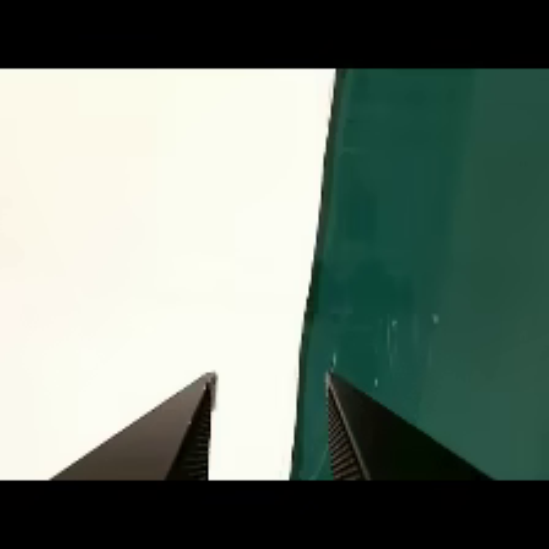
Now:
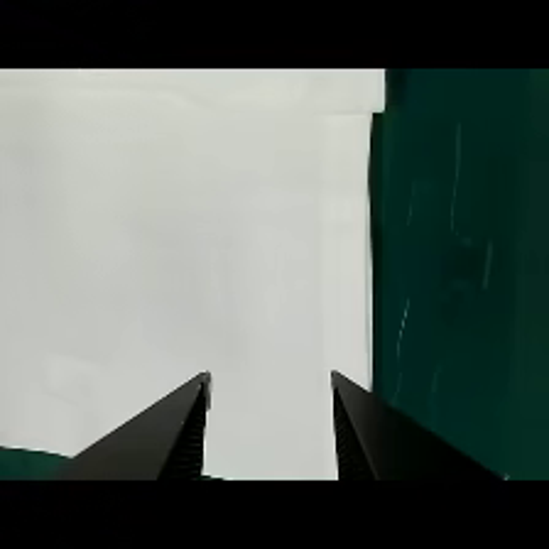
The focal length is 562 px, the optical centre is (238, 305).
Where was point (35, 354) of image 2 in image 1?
out of view
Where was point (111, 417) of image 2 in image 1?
out of view
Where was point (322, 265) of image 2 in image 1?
out of view
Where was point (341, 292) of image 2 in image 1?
out of view
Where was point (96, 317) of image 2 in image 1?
out of view
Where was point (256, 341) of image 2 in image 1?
out of view
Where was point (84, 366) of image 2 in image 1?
out of view
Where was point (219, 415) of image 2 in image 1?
out of view
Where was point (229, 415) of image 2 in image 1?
out of view
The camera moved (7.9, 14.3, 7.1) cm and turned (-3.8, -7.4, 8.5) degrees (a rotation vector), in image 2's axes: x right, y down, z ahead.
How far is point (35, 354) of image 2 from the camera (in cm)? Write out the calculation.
Match in image 1: out of view, so can't triangulate
Estimated depth ≈ 35.0 cm
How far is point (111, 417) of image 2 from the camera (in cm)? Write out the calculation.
Match in image 1: out of view, so can't triangulate
Estimated depth ≈ 34.7 cm
